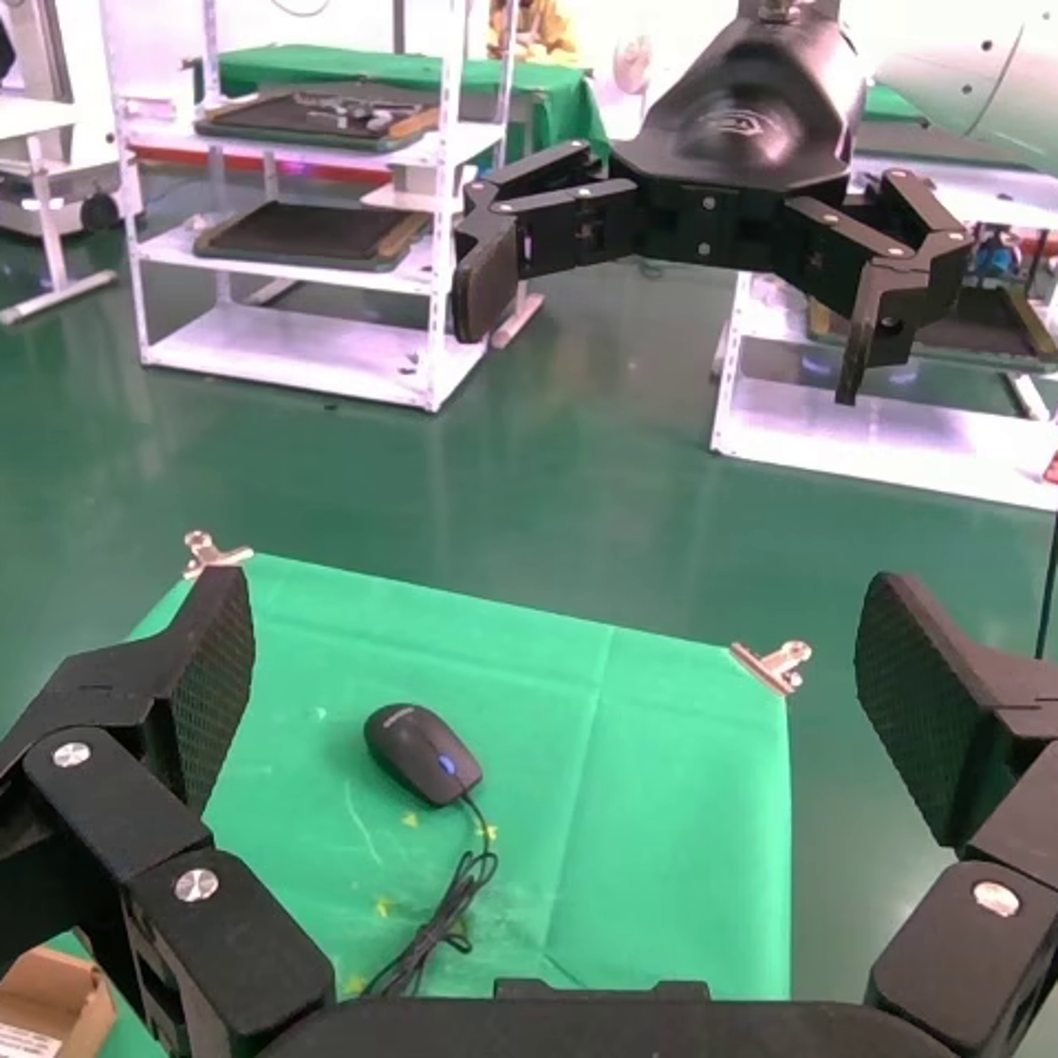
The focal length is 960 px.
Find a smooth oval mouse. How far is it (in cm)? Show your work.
Position in the image: (419, 750)
Edges: (381, 708), (458, 796)
Size in pixels = sqrt((458 - 381)**2 + (796 - 708)**2) = 117 px
True size ~ 8.8 cm
Depth = focal length * true size / size in pixels = 960 * 8.8 / 117 = 72.2 cm
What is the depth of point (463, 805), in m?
0.702
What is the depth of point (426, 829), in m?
0.684
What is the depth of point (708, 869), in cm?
66.8
